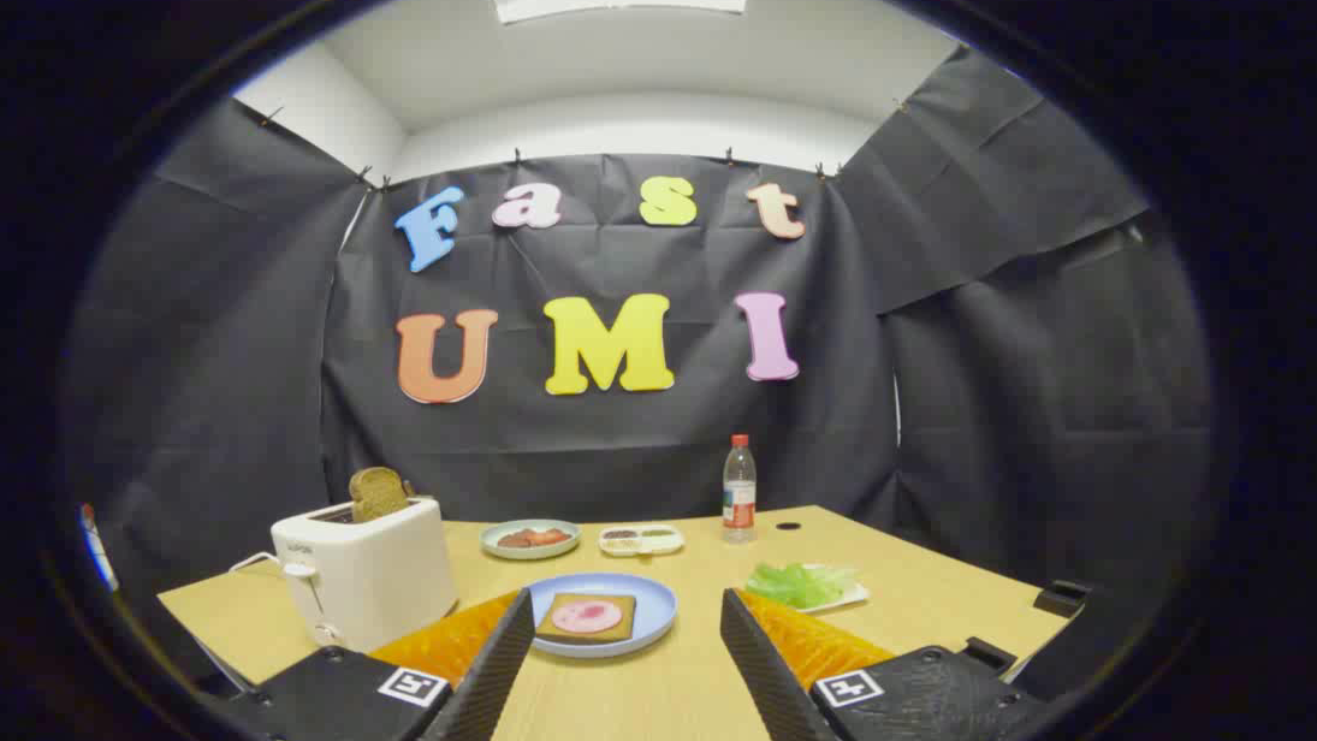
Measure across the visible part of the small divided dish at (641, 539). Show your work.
True size ~ 16.2 cm
Edge pixels: (598, 543), (683, 537)
Size in the image = sqrt((683 - 598)**2 + (543 - 537)**2) = 85 px
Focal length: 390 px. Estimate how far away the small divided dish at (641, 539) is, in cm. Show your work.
Distance = focal length * true size / size in the image = 390 * 16.2 / 85 = 74.3 cm
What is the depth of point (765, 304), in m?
1.064
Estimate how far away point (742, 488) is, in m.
0.688
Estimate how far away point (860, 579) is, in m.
0.445
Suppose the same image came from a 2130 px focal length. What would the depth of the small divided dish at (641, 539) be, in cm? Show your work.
Distance = focal length * true size / size in the image = 2130 * 16.2 / 85 = 406.0 cm
